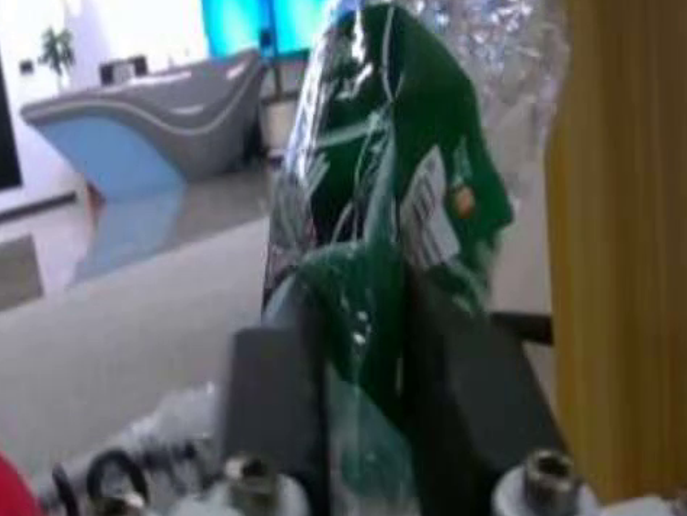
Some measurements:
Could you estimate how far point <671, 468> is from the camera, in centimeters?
Approximately 90.1 centimeters.
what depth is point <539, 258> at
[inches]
It's 57.8 inches away.
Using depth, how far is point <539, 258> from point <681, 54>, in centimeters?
They're about 61.7 centimeters apart.
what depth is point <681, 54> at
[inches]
Approximately 34.7 inches.
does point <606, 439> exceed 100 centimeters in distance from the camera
no
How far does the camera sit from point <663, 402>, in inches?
34.5 inches, roughly.
